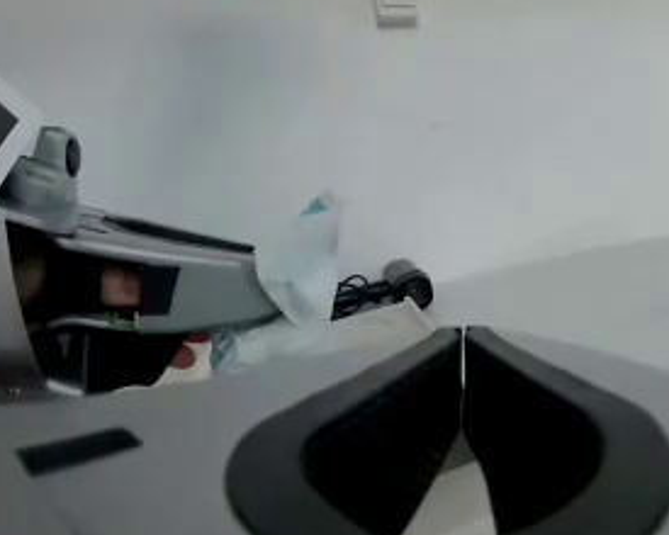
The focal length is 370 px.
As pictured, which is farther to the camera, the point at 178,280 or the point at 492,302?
the point at 492,302

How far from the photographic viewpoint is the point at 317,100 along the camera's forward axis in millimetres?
647

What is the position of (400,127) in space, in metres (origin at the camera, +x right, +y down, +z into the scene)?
(0.118, -0.264, 0.667)

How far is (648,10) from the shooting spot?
62.0 centimetres

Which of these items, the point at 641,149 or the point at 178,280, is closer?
the point at 178,280

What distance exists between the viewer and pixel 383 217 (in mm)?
703

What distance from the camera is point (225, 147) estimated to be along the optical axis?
659 mm

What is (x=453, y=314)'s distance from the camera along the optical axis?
1.897ft

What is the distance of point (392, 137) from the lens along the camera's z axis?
670mm

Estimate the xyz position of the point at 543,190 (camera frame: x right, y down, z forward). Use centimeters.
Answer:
(45.7, -15.1, 71.5)

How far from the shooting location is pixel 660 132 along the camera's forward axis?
2.324ft

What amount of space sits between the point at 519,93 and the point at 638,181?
44.1 centimetres

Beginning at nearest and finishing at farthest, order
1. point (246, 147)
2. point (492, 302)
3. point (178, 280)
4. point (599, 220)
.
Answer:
point (178, 280) → point (492, 302) → point (246, 147) → point (599, 220)

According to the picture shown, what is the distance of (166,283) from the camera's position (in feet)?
0.47

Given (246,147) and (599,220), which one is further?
(599,220)

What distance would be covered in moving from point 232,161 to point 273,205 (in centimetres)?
10.8

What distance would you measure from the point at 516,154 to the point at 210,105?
62.6cm

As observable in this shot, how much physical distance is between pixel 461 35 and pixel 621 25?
529 millimetres

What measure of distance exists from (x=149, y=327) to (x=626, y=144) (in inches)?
40.43

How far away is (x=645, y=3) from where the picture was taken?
2.017 feet

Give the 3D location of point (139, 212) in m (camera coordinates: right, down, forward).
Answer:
(-0.355, -0.081, 0.679)

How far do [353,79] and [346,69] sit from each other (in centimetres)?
2.4

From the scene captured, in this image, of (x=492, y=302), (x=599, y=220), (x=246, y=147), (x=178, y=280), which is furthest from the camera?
(x=599, y=220)
